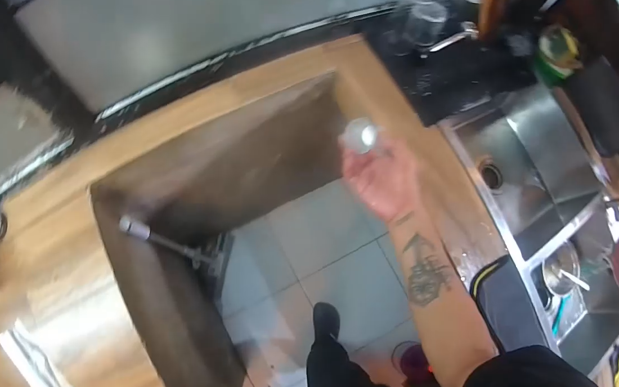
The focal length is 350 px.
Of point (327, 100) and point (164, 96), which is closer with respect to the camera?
point (164, 96)

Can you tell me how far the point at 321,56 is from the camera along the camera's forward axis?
0.712 m

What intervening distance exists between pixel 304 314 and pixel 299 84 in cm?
103.5

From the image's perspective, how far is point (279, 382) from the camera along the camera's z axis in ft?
4.371

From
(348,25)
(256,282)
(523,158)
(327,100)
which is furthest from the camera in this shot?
(256,282)

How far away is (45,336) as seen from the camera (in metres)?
0.505

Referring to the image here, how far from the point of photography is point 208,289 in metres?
1.310

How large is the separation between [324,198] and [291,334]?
0.625 m

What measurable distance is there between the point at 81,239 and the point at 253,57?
1.669 feet

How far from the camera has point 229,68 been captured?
2.202 feet

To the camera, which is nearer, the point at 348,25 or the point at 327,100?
the point at 348,25

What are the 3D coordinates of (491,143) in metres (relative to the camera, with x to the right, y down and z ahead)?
(0.545, -0.159, 0.934)

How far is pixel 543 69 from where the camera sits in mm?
765

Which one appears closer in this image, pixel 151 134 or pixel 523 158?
pixel 151 134

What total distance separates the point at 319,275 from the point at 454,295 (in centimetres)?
111.6

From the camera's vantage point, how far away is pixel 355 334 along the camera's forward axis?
143.3 centimetres

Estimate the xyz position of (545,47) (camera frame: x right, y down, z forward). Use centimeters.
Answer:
(63.7, -41.1, 72.3)

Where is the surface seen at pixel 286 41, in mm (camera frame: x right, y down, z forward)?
(-48, -324, 686)

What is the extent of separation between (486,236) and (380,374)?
101.7cm

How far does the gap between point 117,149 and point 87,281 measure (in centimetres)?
26.9

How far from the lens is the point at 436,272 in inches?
17.95

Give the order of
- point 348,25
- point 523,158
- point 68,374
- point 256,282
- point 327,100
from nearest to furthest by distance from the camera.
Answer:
point 68,374
point 348,25
point 327,100
point 523,158
point 256,282

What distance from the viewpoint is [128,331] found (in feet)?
1.745
